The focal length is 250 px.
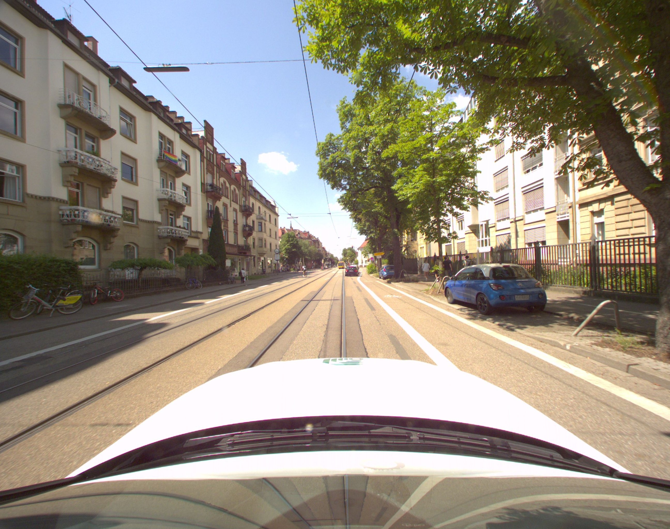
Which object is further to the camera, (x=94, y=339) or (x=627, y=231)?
(x=627, y=231)

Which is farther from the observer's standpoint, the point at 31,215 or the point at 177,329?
the point at 31,215

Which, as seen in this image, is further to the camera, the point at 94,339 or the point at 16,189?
the point at 16,189

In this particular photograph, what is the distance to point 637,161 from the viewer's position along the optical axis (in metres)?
3.87

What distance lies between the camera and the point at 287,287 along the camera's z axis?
59.9 feet

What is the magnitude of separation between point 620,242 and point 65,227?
3133 cm

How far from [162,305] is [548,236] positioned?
24.3 meters

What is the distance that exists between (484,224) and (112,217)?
32864 mm

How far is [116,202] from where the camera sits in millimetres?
19224

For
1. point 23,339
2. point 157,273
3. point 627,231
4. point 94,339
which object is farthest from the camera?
point 157,273

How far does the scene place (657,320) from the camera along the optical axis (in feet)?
11.9

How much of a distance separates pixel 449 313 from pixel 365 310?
2594mm

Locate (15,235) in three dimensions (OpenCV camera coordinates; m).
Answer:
(-17.33, -1.46, 13.38)

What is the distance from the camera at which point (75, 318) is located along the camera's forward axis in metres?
8.39

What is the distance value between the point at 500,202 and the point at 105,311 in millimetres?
28740

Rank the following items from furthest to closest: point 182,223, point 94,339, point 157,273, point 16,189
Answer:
point 182,223, point 157,273, point 16,189, point 94,339

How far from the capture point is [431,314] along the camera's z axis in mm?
7428

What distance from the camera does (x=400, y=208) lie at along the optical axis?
23858 mm

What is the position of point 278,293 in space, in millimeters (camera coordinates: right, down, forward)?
(-3594, 1746, 14761)

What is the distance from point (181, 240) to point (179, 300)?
14.2 m

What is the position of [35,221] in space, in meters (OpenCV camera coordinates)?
(-17.08, -2.30, 14.09)

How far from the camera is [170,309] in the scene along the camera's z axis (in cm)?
997

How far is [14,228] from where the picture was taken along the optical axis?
13148 millimetres
